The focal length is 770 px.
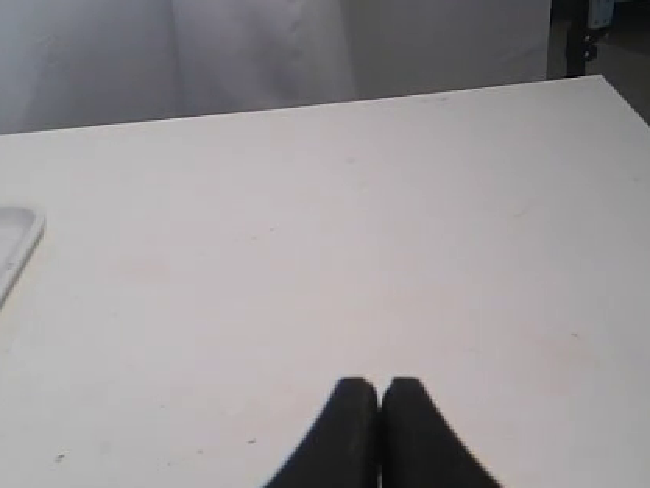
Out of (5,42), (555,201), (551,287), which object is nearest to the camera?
(551,287)

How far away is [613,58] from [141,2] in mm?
2073

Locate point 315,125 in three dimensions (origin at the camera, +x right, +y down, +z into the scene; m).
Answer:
(-0.008, -0.101, 0.662)

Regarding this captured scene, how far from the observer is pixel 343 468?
86mm

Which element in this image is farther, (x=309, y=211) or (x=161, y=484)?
(x=309, y=211)

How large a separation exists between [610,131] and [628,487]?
1.185ft

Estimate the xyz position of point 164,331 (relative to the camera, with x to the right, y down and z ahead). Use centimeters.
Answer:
(-9.0, 4.9, 43.5)

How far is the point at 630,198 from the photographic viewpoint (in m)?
0.514

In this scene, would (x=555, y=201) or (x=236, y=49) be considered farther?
(x=236, y=49)

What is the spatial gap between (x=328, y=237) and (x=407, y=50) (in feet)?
1.506

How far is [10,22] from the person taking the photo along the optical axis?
32.21 inches

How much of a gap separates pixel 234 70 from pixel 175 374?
0.517 m

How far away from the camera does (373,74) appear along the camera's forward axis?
904mm

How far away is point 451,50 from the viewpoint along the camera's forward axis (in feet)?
2.958

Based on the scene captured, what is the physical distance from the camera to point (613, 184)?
532 millimetres

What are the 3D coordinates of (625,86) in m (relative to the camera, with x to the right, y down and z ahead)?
(0.911, -0.477, 2.304)

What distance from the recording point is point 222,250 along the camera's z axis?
50.2 cm

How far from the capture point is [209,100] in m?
0.874

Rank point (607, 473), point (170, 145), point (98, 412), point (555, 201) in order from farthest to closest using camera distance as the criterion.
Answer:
1. point (170, 145)
2. point (555, 201)
3. point (98, 412)
4. point (607, 473)

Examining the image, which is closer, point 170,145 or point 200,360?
point 200,360

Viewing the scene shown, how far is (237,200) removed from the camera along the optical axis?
560mm

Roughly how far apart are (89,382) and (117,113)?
1.718 ft

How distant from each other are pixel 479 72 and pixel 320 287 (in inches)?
21.60
